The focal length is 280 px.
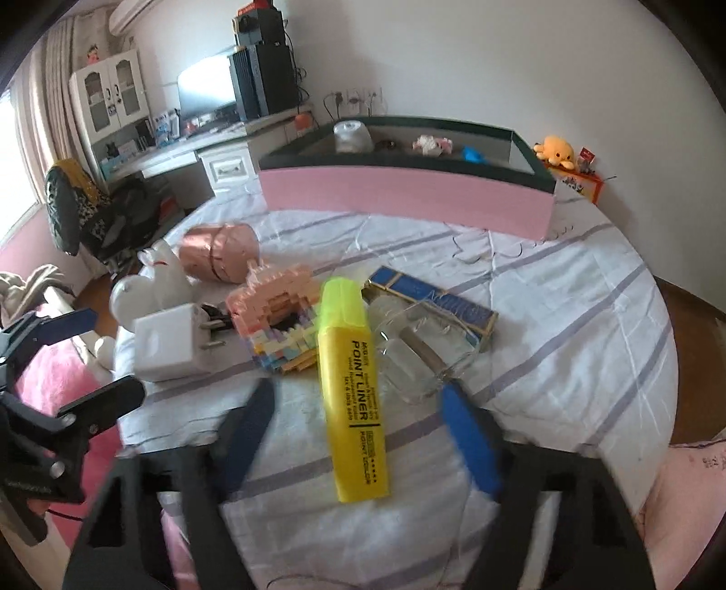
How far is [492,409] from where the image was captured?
0.362 feet

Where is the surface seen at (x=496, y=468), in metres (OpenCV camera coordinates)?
(0.039, 0.044, 0.063)

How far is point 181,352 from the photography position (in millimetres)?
125

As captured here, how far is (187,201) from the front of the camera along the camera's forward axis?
1872 millimetres

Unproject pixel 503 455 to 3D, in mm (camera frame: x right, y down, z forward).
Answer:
(42, 41, 65)

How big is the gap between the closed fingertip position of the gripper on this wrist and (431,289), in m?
0.066

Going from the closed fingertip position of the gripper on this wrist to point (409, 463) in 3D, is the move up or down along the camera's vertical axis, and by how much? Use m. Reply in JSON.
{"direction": "down", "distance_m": 0.025}

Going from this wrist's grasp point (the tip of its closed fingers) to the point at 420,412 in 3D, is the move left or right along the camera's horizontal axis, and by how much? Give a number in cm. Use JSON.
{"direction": "right", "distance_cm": 2.7}

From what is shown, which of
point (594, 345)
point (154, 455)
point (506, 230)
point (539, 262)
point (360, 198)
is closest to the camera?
point (154, 455)

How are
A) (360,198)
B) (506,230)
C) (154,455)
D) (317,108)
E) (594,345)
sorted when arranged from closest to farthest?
(154,455) → (594,345) → (506,230) → (360,198) → (317,108)

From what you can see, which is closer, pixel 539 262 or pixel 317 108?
pixel 539 262

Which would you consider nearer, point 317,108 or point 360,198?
point 360,198

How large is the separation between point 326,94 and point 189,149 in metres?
0.683

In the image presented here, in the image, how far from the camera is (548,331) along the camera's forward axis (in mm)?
133

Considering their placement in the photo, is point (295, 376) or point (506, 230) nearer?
point (295, 376)

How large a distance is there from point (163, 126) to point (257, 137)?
127.9cm

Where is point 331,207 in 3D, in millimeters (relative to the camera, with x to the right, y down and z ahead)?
(-24, -95, 245)

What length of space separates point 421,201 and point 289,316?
149 mm

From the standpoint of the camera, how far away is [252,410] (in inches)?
3.36

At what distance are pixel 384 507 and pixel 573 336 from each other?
13.7cm

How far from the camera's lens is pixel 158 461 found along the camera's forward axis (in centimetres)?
5.8

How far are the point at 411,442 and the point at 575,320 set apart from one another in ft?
0.412

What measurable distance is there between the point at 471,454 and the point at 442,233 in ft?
0.562

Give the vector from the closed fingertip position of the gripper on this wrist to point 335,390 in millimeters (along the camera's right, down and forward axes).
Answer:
(-10, -7, -27)

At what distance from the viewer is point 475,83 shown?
806 mm

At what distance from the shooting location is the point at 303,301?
0.445 ft

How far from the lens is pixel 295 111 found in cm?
101.0
